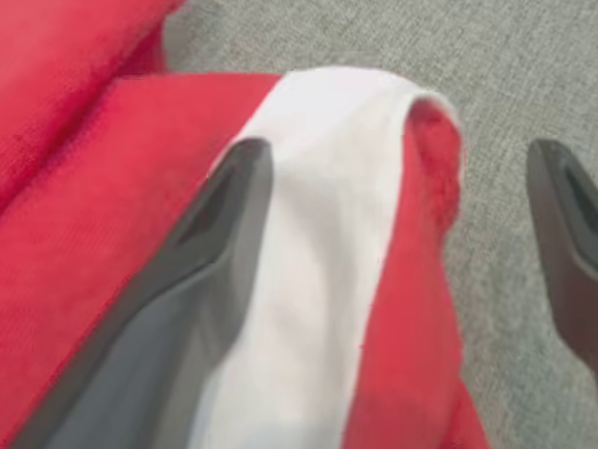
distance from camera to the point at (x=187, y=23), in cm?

about 15.0 centimeters

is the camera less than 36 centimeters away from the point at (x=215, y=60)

yep

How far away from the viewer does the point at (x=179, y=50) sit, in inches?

about 5.8 inches

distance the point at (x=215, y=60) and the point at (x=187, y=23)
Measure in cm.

about 1.2 centimeters

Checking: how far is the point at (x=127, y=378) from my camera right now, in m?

about 0.073 meters

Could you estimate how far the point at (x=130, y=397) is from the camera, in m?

about 0.071 meters

